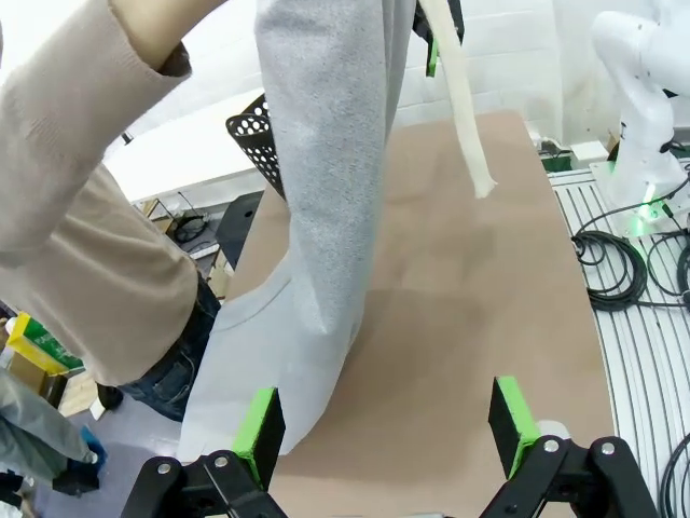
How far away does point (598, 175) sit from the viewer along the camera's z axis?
28.81 inches

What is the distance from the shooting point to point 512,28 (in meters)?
1.327

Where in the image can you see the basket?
(253,130)

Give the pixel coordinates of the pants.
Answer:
(325,162)

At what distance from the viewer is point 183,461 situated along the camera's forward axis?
1.595 ft

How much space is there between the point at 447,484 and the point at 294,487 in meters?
0.186

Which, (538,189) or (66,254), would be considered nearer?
(66,254)

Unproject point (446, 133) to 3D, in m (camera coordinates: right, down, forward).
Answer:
(0.218, -0.278, 0.782)

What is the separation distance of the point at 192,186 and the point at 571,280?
3.186 ft

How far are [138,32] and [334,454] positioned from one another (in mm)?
461

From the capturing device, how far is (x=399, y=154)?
0.786 meters

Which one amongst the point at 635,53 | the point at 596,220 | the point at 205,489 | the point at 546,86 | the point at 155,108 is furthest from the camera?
the point at 155,108

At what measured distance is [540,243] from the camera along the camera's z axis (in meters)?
0.534

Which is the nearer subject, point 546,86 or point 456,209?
point 456,209

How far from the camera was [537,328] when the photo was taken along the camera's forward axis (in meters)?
0.456

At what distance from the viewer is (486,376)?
44.2 centimetres

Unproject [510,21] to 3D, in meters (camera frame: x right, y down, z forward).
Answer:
(0.694, -1.016, 1.306)

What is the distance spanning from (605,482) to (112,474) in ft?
6.758

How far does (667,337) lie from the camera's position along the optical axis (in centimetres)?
48.6
